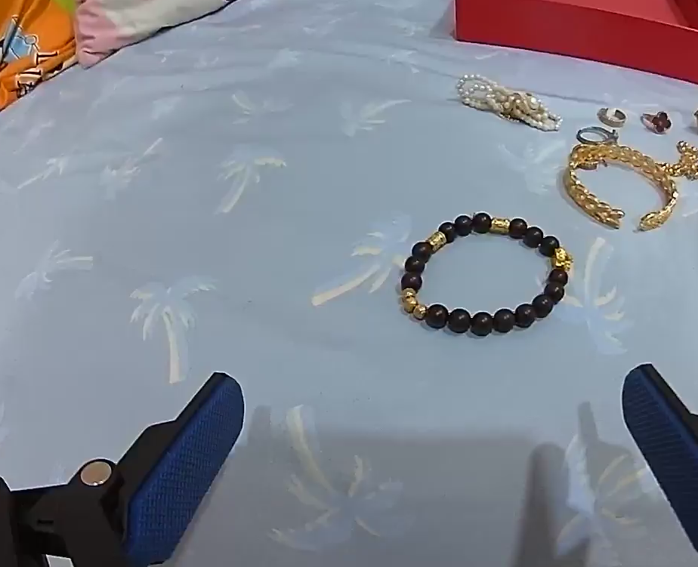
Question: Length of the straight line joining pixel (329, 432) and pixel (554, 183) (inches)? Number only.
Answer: 6.3

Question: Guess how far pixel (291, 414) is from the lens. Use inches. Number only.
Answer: 5.9

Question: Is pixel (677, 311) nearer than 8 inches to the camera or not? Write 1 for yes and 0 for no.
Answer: 1

